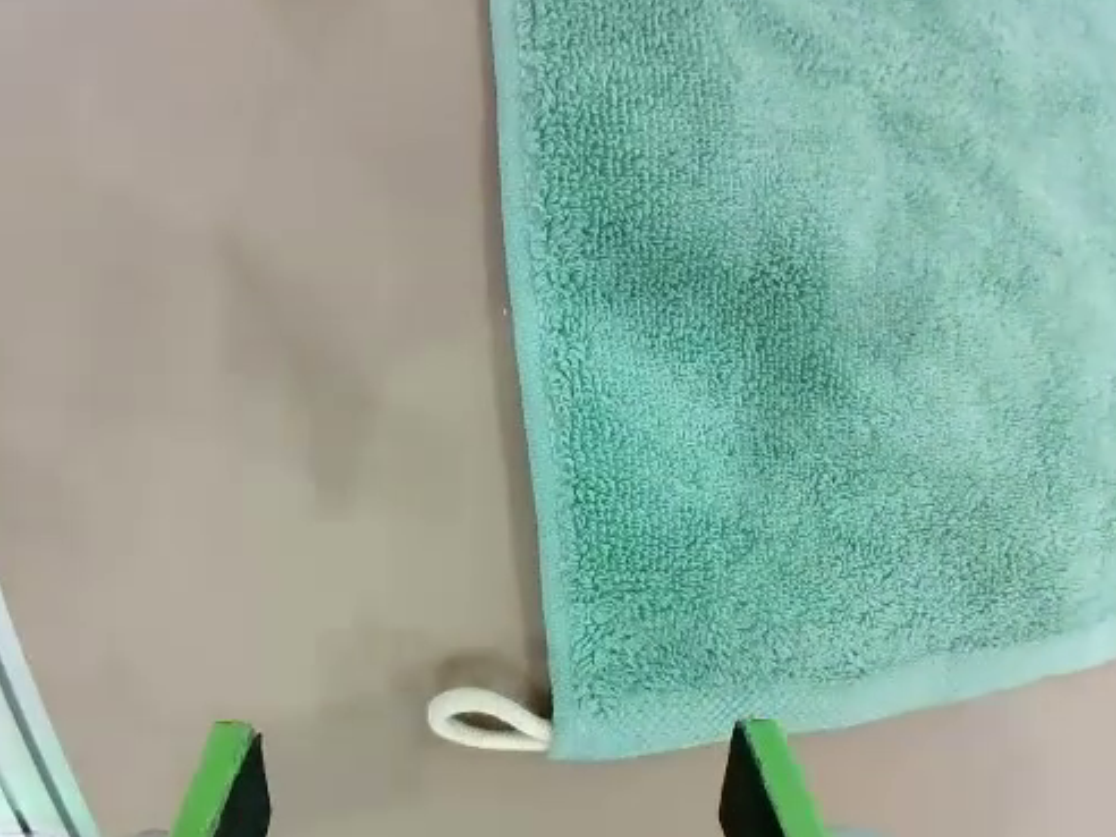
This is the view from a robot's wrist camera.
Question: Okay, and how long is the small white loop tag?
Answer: approx. 32 millimeters

